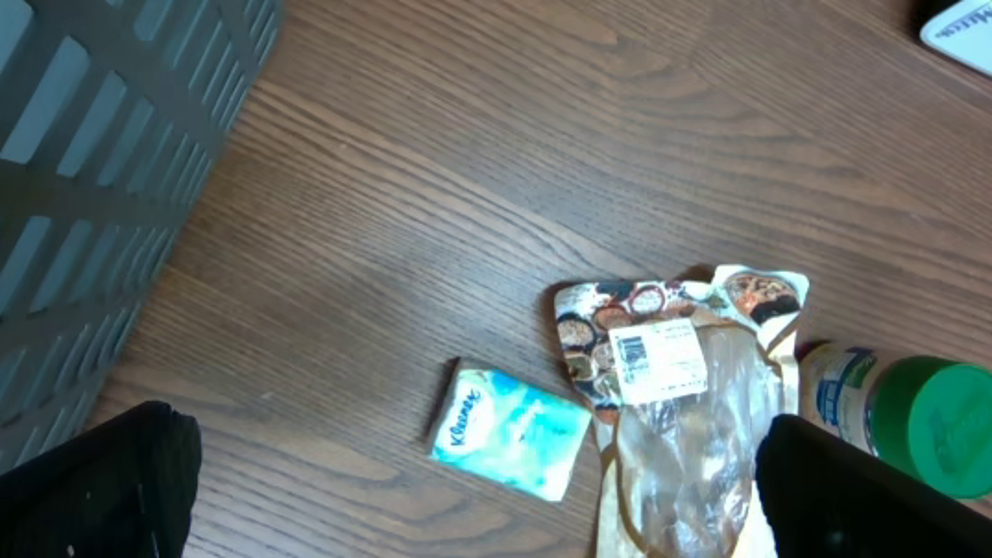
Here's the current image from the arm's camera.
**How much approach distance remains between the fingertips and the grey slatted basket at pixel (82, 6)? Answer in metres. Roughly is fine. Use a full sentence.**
Along the gripper's pointing direction, the grey slatted basket at pixel (82, 6) lies ahead of the fingertips by 0.06 metres.

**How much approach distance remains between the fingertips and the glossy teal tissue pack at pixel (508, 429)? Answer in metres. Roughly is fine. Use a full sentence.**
Along the gripper's pointing direction, the glossy teal tissue pack at pixel (508, 429) lies ahead of the fingertips by 0.16 metres.

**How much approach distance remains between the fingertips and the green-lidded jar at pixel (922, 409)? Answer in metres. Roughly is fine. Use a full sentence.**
Along the gripper's pointing direction, the green-lidded jar at pixel (922, 409) lies ahead of the fingertips by 0.15 metres.

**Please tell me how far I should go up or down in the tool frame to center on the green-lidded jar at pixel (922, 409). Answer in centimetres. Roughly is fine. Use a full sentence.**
In the gripper's own frame, the vertical correction needed to align with the green-lidded jar at pixel (922, 409) is 13 centimetres down.

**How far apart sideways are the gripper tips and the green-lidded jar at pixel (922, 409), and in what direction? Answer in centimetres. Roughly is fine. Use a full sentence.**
The arm's lateral step to align the jaws with the green-lidded jar at pixel (922, 409) is 22 centimetres right.

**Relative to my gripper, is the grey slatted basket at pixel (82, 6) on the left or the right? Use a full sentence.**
The lateral correction needed for the grey slatted basket at pixel (82, 6) is to the left.

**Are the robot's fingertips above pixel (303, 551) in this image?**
Yes.

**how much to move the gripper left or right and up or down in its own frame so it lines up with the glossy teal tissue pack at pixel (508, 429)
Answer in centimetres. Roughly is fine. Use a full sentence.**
The alignment correction needed for the glossy teal tissue pack at pixel (508, 429) in the gripper's own frame is 2 centimetres right and 16 centimetres down.

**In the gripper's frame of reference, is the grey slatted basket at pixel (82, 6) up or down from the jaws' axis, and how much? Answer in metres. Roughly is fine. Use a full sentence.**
For the arm to point straight at the grey slatted basket at pixel (82, 6), its up/down shift in the gripper's own frame is 0.06 metres up.

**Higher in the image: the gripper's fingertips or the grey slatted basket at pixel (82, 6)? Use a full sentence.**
The grey slatted basket at pixel (82, 6) is higher in the image.

